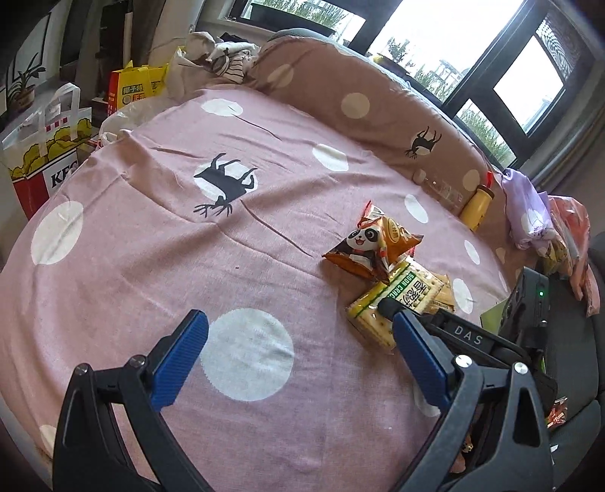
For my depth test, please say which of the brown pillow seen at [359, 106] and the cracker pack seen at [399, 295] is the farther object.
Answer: The brown pillow
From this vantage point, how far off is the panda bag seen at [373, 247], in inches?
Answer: 8.5 inches
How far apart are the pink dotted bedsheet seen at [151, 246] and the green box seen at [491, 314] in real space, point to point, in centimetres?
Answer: 48.7 centimetres
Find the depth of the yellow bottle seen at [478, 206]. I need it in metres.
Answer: 0.526 metres
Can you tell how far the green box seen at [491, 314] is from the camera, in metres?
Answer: 0.295 metres
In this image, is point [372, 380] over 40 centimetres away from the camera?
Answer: No
